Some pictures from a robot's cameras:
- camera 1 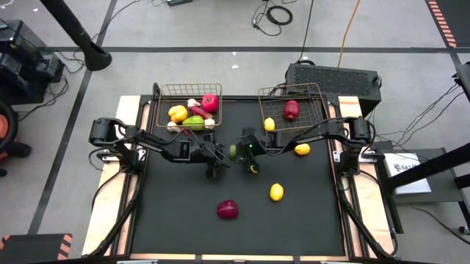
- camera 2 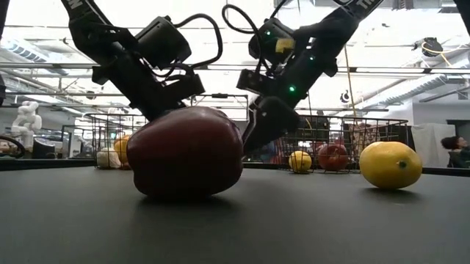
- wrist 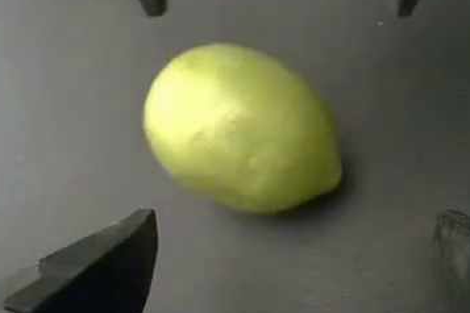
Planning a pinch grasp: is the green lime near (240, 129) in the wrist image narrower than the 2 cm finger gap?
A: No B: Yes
A
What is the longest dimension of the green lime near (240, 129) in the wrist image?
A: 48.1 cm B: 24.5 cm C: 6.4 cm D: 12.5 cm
C
